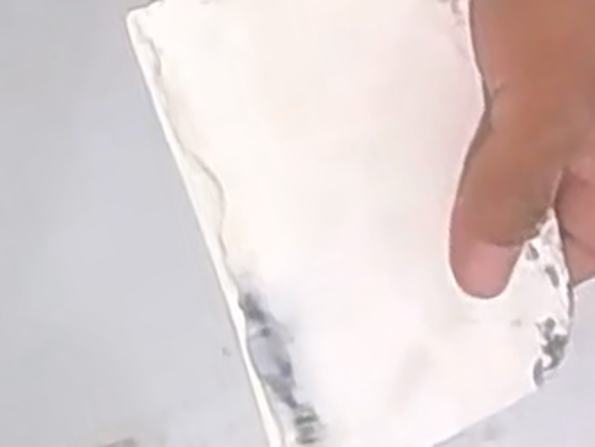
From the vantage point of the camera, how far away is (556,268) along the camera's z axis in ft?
1.093

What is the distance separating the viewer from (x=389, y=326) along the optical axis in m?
0.318

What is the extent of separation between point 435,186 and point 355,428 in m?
0.069

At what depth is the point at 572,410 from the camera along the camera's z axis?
17.97 inches

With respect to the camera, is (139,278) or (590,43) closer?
(590,43)

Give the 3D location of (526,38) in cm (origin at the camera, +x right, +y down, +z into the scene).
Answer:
(5.3, -4.3, 27.9)

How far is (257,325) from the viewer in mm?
305

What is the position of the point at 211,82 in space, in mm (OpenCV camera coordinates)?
(-20, -33, 281)

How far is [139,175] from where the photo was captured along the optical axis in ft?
1.539

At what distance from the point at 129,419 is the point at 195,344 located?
0.037 m

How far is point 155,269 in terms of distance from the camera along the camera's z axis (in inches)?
18.36

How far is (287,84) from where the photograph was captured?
0.941 ft

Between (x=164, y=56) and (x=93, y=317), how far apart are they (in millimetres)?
208

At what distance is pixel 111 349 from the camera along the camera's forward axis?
0.461m

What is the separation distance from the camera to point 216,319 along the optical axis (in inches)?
18.31

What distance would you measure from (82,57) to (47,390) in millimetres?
131

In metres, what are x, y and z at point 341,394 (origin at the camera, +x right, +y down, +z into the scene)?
(0.011, 0.045, 0.320)

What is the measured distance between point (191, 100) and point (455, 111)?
0.230 ft

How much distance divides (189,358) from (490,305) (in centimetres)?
16.8
